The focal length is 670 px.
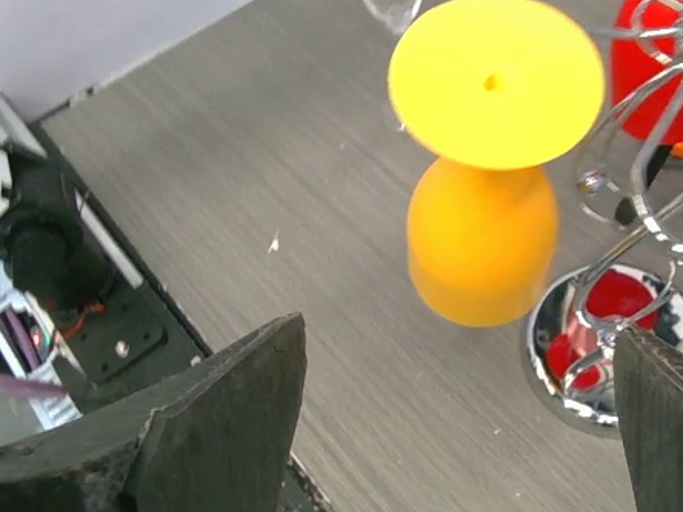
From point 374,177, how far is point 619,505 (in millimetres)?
370

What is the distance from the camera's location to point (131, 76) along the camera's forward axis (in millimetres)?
815

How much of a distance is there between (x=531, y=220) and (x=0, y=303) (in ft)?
1.79

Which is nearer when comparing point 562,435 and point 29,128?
point 562,435

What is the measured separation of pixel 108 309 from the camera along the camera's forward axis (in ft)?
2.06

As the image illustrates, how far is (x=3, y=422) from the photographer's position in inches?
23.81

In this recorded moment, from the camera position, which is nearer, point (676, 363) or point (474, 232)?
point (676, 363)

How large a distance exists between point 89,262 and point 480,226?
1.356 ft

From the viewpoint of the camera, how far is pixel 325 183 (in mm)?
669

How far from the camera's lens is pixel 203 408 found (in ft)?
0.33

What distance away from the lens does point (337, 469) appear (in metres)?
0.52

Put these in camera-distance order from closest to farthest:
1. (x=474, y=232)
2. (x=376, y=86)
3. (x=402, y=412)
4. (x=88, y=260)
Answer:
(x=474, y=232), (x=402, y=412), (x=88, y=260), (x=376, y=86)

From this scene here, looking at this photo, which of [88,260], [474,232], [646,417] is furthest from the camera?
[88,260]

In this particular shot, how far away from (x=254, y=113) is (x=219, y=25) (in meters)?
0.16

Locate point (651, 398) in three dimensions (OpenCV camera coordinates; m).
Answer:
(0.054, 0.025, 0.109)

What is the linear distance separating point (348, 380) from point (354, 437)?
0.158 ft

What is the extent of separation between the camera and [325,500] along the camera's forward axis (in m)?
0.51

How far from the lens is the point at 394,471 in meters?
0.51

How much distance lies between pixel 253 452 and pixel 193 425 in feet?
0.09

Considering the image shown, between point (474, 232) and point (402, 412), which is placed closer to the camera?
point (474, 232)

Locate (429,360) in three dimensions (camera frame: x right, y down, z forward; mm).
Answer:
(74, 86, 546)

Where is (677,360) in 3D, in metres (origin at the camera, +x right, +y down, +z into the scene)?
(0.058, 0.018, 0.107)

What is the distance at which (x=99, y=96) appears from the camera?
806 mm
